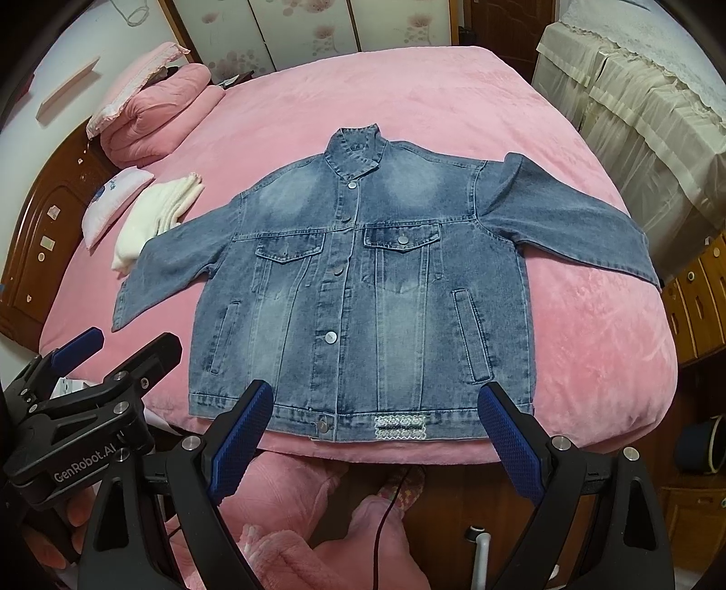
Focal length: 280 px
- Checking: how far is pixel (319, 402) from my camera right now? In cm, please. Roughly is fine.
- Approximately 42 cm.
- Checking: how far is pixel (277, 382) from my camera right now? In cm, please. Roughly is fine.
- Approximately 44 cm.
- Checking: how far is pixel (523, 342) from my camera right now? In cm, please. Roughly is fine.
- Approximately 39 cm.
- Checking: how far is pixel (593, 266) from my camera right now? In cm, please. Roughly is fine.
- Approximately 42 cm.
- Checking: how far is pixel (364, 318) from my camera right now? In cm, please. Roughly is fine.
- Approximately 46 cm.
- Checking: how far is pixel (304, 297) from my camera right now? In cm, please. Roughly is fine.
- Approximately 49 cm.
